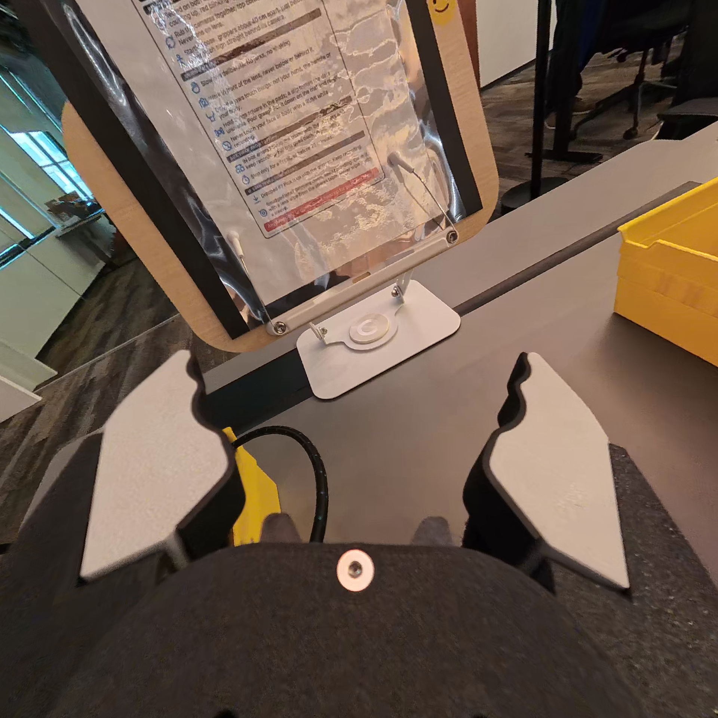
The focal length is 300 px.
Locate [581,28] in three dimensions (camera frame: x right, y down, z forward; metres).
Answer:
(1.369, -2.033, 1.856)

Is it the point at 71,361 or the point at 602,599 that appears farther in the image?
the point at 71,361

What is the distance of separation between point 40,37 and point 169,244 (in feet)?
0.468

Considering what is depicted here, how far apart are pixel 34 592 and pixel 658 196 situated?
69.5 cm

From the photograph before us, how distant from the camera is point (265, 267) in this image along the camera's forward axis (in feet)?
0.932

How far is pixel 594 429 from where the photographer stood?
82 millimetres

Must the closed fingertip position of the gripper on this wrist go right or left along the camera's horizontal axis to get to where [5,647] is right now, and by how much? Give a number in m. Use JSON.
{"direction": "left", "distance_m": 0.050}

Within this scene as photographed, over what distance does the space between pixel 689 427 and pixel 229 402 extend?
51.5cm

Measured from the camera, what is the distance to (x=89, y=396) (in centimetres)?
219.8

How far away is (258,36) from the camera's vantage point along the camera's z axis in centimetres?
23.0

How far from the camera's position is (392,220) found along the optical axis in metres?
0.294

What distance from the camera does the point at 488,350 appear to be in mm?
365

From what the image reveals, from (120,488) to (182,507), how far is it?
0.016 m

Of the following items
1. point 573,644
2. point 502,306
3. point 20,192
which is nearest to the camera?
point 573,644

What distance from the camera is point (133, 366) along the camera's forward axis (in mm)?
2276

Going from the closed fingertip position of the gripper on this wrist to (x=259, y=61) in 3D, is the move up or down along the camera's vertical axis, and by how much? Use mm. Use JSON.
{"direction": "up", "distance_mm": 223}

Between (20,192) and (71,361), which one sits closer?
(71,361)

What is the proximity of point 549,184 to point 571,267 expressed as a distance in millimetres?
1863

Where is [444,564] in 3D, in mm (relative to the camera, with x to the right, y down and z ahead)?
(14, 34, 50)

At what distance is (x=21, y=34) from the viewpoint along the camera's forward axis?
4242 mm

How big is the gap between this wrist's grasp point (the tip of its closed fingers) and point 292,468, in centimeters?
25.4

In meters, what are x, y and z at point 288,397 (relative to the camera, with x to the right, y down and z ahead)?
(-0.100, 0.054, 0.426)

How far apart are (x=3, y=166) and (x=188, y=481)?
6711mm

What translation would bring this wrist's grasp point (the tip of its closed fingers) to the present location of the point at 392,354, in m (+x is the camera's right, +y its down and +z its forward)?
(0.046, 0.003, 0.265)

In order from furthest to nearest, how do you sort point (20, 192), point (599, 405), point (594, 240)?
point (20, 192) > point (594, 240) > point (599, 405)

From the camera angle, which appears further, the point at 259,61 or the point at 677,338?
the point at 677,338

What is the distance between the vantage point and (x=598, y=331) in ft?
1.092
